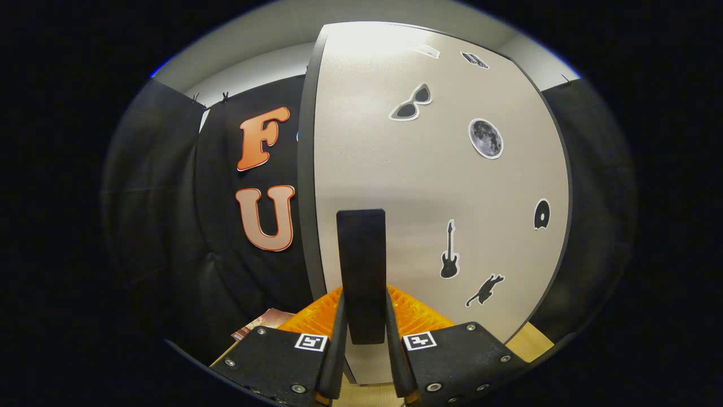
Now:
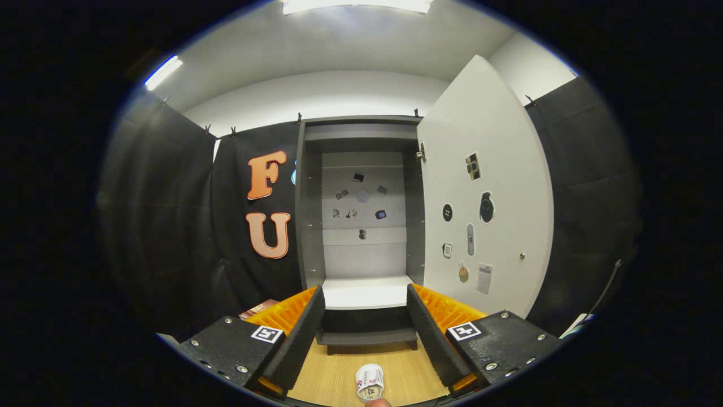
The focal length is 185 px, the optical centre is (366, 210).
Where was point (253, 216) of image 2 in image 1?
[245, 194]
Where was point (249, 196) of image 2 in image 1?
[240, 167]
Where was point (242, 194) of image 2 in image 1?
[230, 166]
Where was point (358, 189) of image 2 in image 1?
hidden
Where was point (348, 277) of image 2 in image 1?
hidden
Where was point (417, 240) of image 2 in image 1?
hidden
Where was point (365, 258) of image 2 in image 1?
hidden
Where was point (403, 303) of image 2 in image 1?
hidden
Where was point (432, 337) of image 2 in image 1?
on the gripper
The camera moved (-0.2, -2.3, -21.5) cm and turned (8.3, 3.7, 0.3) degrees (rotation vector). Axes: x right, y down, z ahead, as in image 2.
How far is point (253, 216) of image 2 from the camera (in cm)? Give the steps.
Same point in image 1: (245, 194)
Lens distortion: too large to triangulate
Estimated depth ≈ 90.6 cm
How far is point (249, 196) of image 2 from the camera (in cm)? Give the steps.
Same point in image 1: (240, 167)
Lens distortion: too large to triangulate
Estimated depth ≈ 89.9 cm
